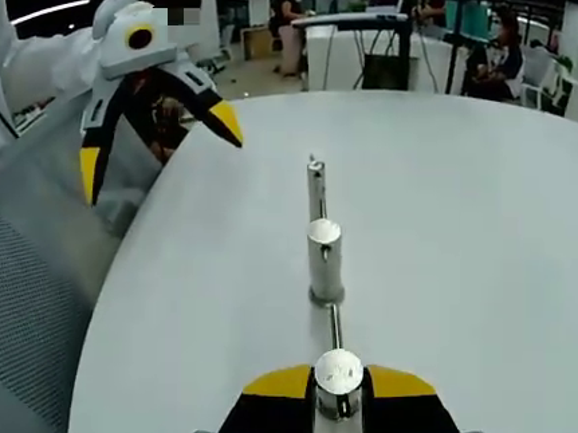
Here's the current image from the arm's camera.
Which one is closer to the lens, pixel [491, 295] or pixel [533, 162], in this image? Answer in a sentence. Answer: In the depth comparison of pixel [491, 295] and pixel [533, 162], the closer one is pixel [491, 295].
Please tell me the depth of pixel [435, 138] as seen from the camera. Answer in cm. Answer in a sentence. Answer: The camera's distance to pixel [435, 138] comes out to 37.2 centimeters.
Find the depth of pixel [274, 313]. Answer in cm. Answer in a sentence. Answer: In this image, the depth of pixel [274, 313] is roughly 19.2 centimeters.
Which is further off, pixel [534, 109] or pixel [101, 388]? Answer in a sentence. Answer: Of the pair pixel [534, 109] and pixel [101, 388], the one farther out is pixel [534, 109].
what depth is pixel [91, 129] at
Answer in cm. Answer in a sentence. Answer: The estimated depth of pixel [91, 129] from the camera is 20.2 centimeters.
